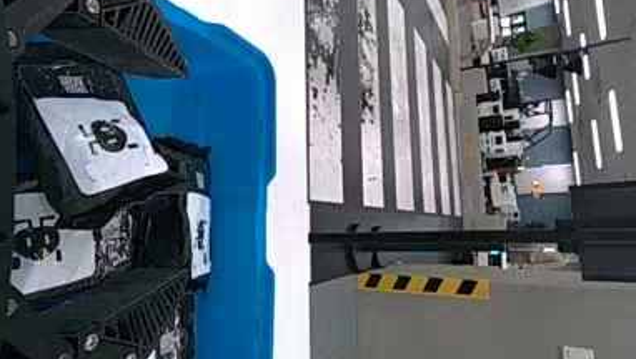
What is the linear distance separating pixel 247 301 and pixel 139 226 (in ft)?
0.37

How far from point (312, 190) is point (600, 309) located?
4.812 ft

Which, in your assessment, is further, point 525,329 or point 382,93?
point 382,93

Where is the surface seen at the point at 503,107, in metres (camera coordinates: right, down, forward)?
(3.255, -1.275, 6.302)

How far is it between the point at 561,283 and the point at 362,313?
1.10 meters

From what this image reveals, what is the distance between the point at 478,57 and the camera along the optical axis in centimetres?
628.5

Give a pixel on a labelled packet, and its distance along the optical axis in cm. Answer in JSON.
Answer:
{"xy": [117, 152], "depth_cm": 20.9}

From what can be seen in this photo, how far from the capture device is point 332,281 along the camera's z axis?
206.1 centimetres

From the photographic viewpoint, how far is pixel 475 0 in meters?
6.23

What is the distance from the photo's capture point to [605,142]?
16.331 ft

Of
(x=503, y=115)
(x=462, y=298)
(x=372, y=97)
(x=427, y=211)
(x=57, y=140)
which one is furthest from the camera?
(x=503, y=115)

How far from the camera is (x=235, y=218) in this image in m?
0.33

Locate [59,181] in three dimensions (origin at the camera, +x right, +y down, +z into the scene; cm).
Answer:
(-13.6, 0.1, 18.8)

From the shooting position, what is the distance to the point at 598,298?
1672 mm

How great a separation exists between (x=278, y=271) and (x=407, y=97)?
11.729 ft

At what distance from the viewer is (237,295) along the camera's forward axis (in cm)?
32.0

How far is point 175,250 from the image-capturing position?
0.27 meters

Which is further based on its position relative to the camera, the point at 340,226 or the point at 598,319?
the point at 340,226
